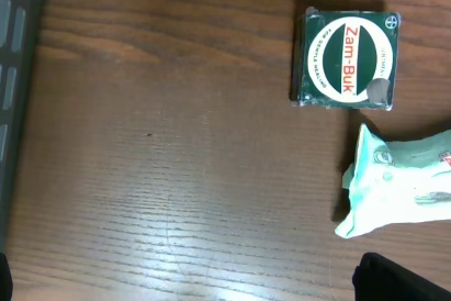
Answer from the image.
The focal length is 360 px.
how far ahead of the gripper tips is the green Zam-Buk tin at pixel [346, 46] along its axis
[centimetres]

16.6 cm from the fingertips.

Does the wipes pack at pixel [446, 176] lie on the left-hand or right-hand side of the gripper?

Pretty sure it's right.

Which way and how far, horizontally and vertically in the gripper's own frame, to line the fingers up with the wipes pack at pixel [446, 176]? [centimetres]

The alignment correction needed for the wipes pack at pixel [446, 176] in the end effector's frame is 17.1 cm right and 4.3 cm down.

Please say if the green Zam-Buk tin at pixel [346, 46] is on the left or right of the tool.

Easy: right.

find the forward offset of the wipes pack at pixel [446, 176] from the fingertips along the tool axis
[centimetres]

12.3 cm in the pointing direction.

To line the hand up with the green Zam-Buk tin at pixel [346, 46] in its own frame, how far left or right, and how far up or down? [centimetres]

It's 11.0 cm right and 3.0 cm up in the gripper's frame.

